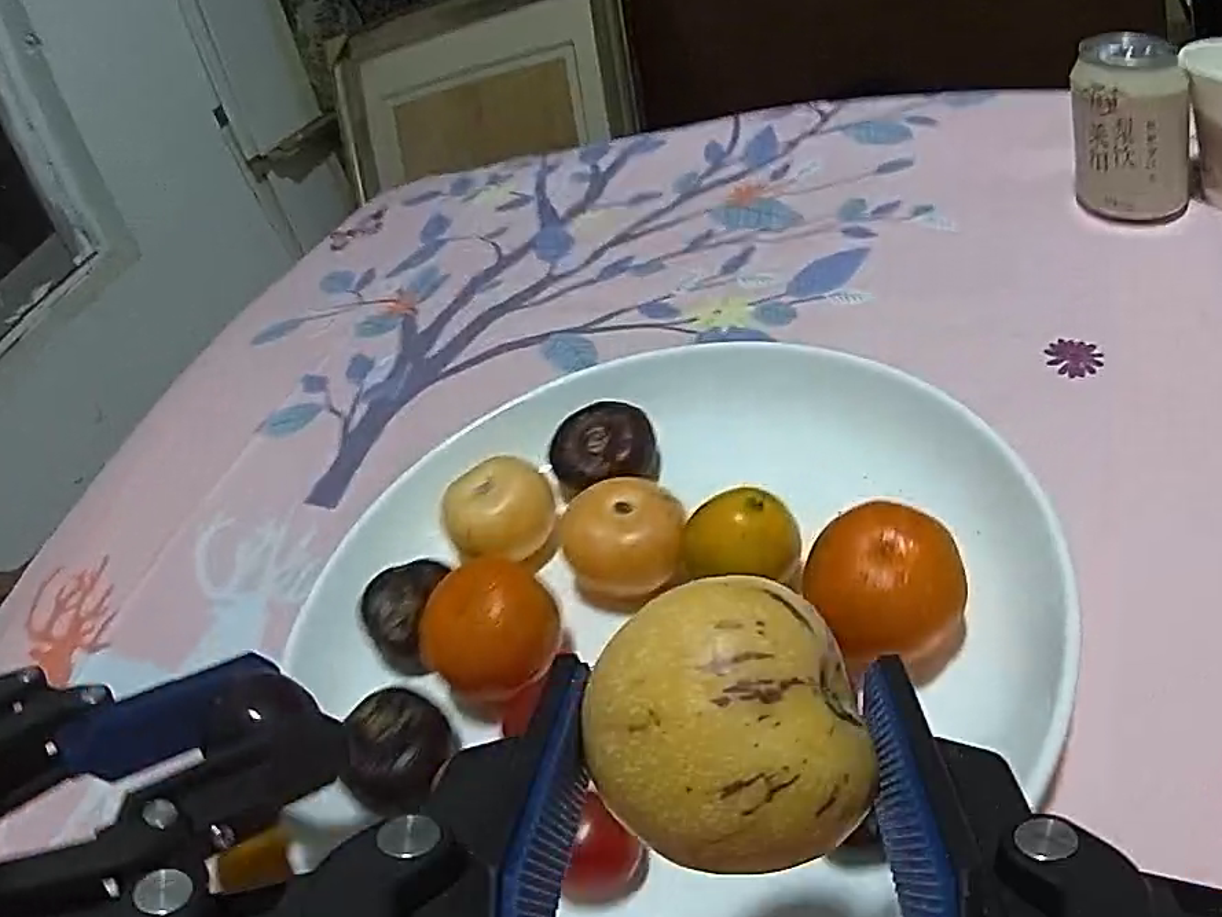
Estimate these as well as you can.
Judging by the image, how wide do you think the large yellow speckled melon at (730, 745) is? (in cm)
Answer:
3.5 cm.
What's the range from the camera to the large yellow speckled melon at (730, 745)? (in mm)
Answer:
96 mm.
